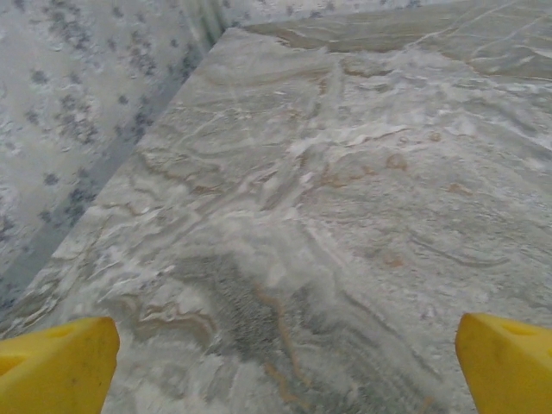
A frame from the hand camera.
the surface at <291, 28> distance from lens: 39 centimeters
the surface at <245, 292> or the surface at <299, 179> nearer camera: The surface at <245, 292>
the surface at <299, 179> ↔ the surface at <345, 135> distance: 5 centimeters
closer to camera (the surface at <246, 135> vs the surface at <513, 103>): The surface at <513, 103>
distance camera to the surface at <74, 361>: 8 centimeters
